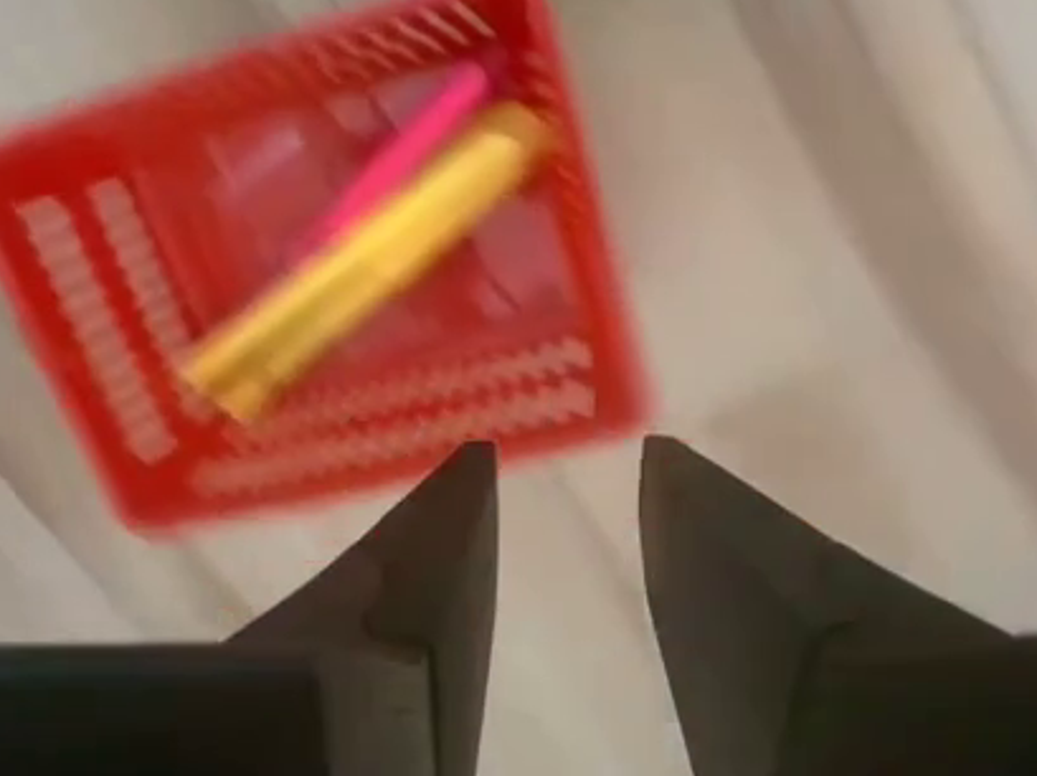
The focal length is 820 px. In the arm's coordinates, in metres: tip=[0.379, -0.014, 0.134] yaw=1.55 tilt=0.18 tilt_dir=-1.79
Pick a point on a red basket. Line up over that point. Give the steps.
Red basket: at (302, 252)
Where the gripper would land: (605, 292)
Offset right in the picture ≈ -0.093 m
Offset up in the picture ≈ -0.005 m, ignoring height (the point only appears above the landing spot because of the viewpoint)
Picture right, in the arm's axes = (cos(yaw), sin(yaw)) = (cos(1.55), sin(1.55)) = (0.021, 1.000)
Picture up, in the arm's axes = (-sin(yaw), cos(yaw)) = (-1.000, 0.021)
Move = offset right × picture right + offset up × picture up = -0.093 × (0.021, 1.000) + (-0.005) × (-1.000, 0.021) = (0.003, -0.093) m
Target = tip + move = (0.379, -0.014) + (0.003, -0.093) = (0.382, -0.107) m
Length of the move = √(0.003² + (-0.093)²) = 0.093 m
Already lined up (within 0.02 m)? 0.093 ≥ 0.02, so no
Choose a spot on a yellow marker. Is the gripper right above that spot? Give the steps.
Yellow marker: at (363, 252)
Where the gripper would land: (605, 292)
Offset right in the picture ≈ -0.070 m
Offset up in the picture ≈ -0.001 m
Picture right, in the arm's axes = (cos(yaw), sin(yaw)) = (cos(1.55), sin(1.55)) = (0.021, 1.000)
Picture up, in the arm's axes = (-sin(yaw), cos(yaw)) = (-1.000, 0.021)
Move = offset right × picture right + offset up × picture up = -0.070 × (0.021, 1.000) + (-0.001) × (-1.000, 0.021) = (0.000, -0.070) m
Target = tip + move = (0.379, -0.014) + (0.000, -0.070) = (0.379, -0.084) m
Length of the move = √(0.000² + (-0.070)²) = 0.070 m
Lined up (within 0.02 m)? 0.070 ≥ 0.02, so no
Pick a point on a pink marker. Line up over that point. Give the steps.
Pink marker: at (414, 135)
Where the gripper would land: (605, 292)
Offset right in the picture ≈ -0.055 m
Offset up in the picture ≈ 0.031 m
Picture right, in the arm's axes = (cos(yaw), sin(yaw)) = (cos(1.55), sin(1.55)) = (0.021, 1.000)
Picture up, in the arm's axes = (-sin(yaw), cos(yaw)) = (-1.000, 0.021)
Move = offset right × picture right + offset up × picture up = -0.055 × (0.021, 1.000) + 0.031 × (-1.000, 0.021) = (-0.032, -0.054) m
Target = tip + move = (0.379, -0.014) + (-0.032, -0.054) = (0.347, -0.068) m
Length of the move = √((-0.032)² + (-0.054)²) = 0.063 m
Already lined up (within 0.02 m)? 0.063 ≥ 0.02, so no
